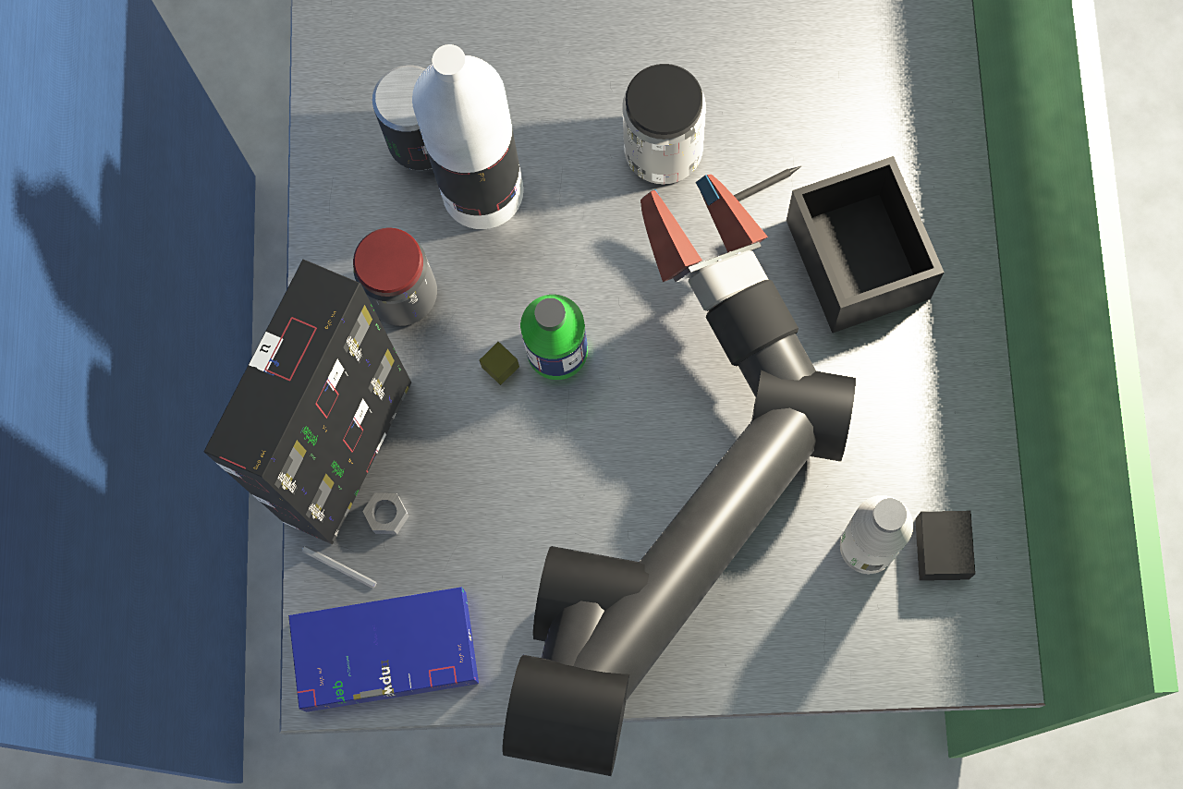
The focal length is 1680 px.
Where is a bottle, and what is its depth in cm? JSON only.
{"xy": [876, 534], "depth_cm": 155.4}
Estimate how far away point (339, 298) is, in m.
1.445
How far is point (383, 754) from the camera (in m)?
2.446
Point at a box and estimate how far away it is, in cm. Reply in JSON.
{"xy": [312, 404], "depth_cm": 145.8}
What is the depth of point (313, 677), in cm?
164.0
